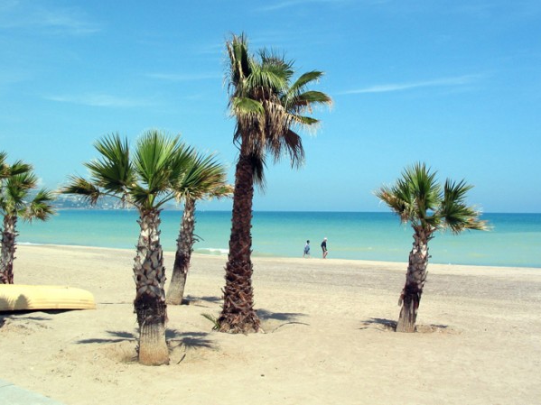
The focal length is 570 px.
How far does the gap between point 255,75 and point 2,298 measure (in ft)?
23.8

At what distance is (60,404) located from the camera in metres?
5.97

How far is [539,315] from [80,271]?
17575 mm

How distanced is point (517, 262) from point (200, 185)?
39.1 metres

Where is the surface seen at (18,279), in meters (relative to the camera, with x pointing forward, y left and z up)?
(20.89, 9.17, -2.79)

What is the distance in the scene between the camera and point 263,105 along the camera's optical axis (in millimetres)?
11556

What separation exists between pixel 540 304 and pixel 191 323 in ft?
39.6

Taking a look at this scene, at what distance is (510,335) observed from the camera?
42.4 feet

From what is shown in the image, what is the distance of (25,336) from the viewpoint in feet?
34.3

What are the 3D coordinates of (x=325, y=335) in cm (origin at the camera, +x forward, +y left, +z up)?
(1208, -116, -280)

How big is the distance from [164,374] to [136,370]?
1.44ft

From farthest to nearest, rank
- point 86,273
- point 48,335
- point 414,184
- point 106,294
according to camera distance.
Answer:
point 86,273, point 106,294, point 414,184, point 48,335

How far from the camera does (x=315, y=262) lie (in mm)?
36010

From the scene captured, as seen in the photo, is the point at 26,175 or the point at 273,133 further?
the point at 26,175

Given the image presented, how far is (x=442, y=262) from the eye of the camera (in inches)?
1613

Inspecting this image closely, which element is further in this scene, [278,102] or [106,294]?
[106,294]

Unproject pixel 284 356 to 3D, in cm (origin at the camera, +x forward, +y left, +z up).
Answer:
(995, -25, -269)

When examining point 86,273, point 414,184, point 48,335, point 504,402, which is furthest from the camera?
point 86,273

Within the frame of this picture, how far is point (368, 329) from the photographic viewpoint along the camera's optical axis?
515 inches

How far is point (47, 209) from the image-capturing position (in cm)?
1574

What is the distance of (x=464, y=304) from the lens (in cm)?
1823

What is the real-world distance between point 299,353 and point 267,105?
15.9ft
